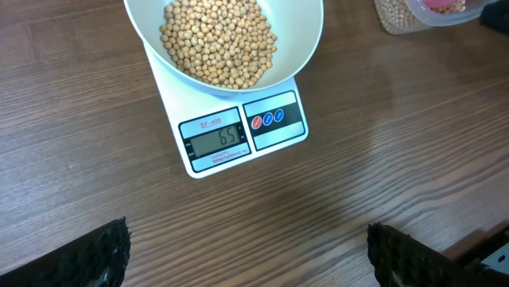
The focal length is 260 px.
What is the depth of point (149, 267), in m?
0.27
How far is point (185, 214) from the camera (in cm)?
28.1
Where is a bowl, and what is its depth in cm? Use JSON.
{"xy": [296, 15], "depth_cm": 26.6}
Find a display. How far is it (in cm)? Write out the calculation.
Position in the image: (218, 139)
Edge pixels: (193, 148), (238, 133)
Apparent size = √((238 - 193)² + (148 - 133)²) = 47 px
Real size ≈ 5.1 cm
Distance = focal length × real size / apparent size = 260 × 5.1 / 47 = 28.2 cm
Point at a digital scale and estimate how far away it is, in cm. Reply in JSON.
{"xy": [232, 128], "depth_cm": 28.7}
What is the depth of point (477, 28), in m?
0.45
